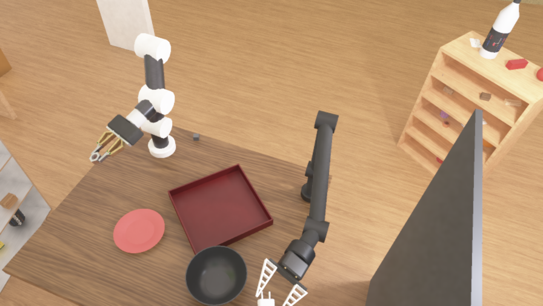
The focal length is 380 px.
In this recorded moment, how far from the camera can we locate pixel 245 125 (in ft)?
9.057

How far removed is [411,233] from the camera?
1.423 m

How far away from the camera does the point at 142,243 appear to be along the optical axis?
1291mm

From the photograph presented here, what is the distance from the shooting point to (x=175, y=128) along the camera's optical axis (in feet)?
5.409

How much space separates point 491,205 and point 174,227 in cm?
203.3

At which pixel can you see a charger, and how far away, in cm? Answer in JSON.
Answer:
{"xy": [265, 302], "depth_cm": 88.0}

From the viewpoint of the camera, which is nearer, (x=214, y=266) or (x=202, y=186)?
(x=214, y=266)

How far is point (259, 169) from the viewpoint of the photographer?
1.525m

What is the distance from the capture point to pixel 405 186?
2473 millimetres

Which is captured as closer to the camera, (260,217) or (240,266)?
(240,266)

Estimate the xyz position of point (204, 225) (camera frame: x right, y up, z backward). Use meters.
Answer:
(-0.237, -0.256, -1.346)

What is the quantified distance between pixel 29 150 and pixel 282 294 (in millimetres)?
2158

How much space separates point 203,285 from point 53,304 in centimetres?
116.6

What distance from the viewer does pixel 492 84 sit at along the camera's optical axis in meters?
2.148

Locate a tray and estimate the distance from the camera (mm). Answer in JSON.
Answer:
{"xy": [219, 209], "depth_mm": 1392}

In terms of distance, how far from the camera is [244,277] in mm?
1183

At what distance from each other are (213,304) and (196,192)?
1.441 feet

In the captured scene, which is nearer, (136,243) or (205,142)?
(136,243)

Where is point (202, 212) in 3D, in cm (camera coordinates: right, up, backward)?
(-25.2, -21.6, -137.9)

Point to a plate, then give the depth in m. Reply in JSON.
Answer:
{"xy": [139, 231], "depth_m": 1.320}

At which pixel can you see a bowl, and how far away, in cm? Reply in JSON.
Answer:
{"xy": [216, 275], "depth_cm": 122.8}
